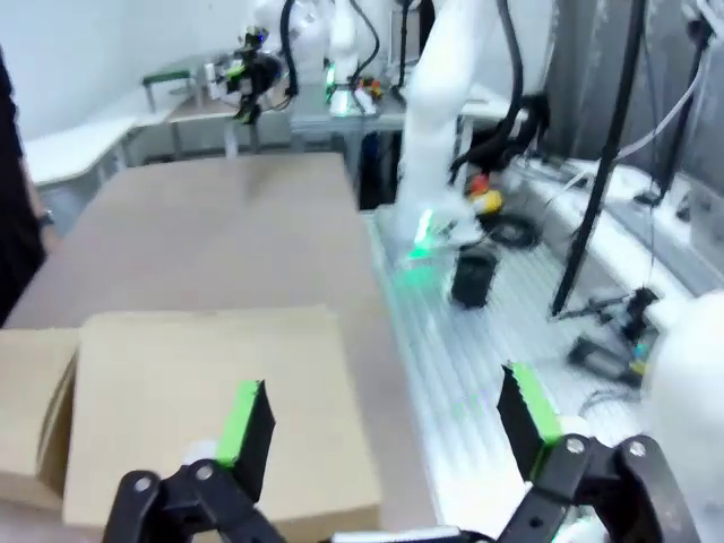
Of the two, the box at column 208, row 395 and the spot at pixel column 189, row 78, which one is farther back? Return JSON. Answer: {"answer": "spot at pixel column 189, row 78"}
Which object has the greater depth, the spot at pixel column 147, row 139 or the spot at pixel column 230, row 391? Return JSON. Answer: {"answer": "spot at pixel column 147, row 139"}
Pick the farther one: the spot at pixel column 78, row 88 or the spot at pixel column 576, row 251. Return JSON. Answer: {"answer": "spot at pixel column 78, row 88"}
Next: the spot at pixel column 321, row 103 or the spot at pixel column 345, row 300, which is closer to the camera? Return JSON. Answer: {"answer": "spot at pixel column 345, row 300"}
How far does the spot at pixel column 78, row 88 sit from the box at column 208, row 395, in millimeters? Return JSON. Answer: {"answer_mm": 2945}
